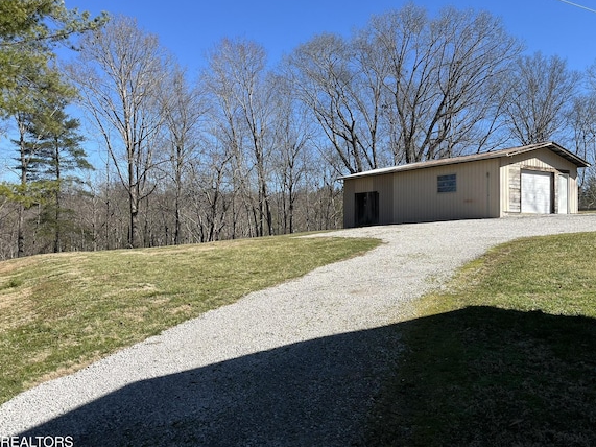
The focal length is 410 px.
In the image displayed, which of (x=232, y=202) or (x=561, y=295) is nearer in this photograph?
(x=561, y=295)

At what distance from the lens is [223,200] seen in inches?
1245

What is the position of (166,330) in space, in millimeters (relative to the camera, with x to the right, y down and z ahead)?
(-1704, 1384, 5392)

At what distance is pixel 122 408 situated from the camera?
335 centimetres

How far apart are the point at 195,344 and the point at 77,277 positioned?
568 centimetres

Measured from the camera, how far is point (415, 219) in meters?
18.5

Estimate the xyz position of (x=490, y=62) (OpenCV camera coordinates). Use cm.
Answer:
(1388, -1166, 2948)

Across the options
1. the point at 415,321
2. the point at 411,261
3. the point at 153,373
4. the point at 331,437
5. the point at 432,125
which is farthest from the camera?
the point at 432,125

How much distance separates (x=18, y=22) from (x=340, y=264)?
8.09 m

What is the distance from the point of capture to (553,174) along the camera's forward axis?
17.7m

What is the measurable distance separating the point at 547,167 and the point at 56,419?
19.2 m

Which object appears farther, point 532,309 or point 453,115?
point 453,115

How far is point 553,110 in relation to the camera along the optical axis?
33566 millimetres

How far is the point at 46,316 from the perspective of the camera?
6.30 m

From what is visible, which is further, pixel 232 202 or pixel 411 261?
pixel 232 202

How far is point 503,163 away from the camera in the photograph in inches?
618

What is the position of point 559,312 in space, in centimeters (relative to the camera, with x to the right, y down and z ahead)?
(285, 97, 449)

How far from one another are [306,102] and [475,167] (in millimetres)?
17671

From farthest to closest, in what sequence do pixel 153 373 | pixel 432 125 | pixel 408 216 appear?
pixel 432 125 > pixel 408 216 > pixel 153 373

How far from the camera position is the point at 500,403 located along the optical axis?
2.80 metres

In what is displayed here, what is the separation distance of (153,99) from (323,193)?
19.3 meters

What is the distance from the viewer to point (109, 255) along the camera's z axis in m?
13.3

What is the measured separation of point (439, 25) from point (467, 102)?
5.90 m
